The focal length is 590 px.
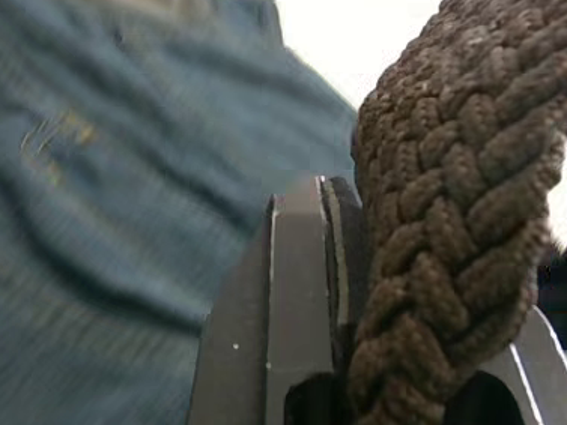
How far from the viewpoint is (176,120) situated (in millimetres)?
286

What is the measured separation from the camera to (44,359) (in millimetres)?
168

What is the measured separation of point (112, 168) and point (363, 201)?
0.185 metres

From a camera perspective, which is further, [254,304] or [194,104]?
[194,104]

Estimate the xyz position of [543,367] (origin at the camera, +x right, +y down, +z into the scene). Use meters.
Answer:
(0.029, 0.017, 0.063)

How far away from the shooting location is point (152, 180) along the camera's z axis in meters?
0.241

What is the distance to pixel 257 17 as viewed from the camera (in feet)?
1.500

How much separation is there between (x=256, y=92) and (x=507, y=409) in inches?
12.86

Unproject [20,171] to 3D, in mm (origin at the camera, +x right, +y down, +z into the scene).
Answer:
(-94, -15, 211)

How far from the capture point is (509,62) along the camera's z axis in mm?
60

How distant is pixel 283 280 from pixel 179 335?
136 mm

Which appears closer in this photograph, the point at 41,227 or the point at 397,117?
the point at 397,117

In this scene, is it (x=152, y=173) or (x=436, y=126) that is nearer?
(x=436, y=126)

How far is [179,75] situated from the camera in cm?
32.9

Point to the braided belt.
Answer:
(476, 135)

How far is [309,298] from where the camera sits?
0.213 feet

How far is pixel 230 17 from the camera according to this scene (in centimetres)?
43.0

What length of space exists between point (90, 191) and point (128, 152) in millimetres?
33
